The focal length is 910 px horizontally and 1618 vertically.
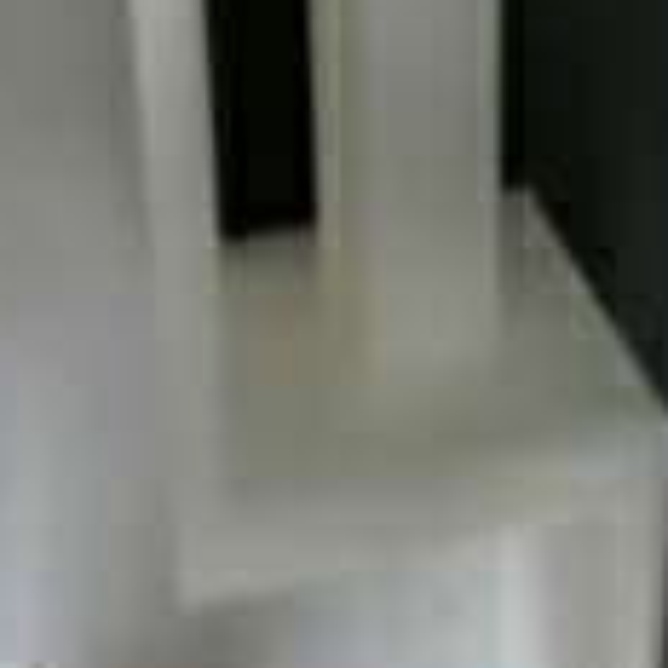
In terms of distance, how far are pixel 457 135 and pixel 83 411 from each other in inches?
1.54

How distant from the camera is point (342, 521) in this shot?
0.207ft

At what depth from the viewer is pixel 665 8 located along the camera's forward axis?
0.289ft

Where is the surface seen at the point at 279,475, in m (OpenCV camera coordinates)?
(-0.004, 0.006, 0.065)

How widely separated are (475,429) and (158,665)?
4.1 centimetres

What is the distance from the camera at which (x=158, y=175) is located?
5.6 cm

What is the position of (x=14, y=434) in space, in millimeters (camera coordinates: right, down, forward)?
(-30, 5, 85)

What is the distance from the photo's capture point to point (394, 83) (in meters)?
0.068

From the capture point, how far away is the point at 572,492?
0.213 feet

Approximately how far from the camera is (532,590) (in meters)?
0.088

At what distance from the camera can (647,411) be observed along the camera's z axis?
6.6 cm

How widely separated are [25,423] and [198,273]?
3.5 cm

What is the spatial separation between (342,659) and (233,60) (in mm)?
37

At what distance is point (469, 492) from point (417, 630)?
0.113ft

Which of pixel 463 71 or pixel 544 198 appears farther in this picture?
pixel 544 198

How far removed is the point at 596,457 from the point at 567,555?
0.56 inches

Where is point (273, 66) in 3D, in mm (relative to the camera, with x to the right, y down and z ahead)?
(-6, -14, 83)

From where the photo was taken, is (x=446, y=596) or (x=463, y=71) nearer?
(x=463, y=71)

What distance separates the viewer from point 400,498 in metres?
0.063

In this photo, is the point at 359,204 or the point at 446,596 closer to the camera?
the point at 359,204

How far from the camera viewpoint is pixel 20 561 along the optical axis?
88mm
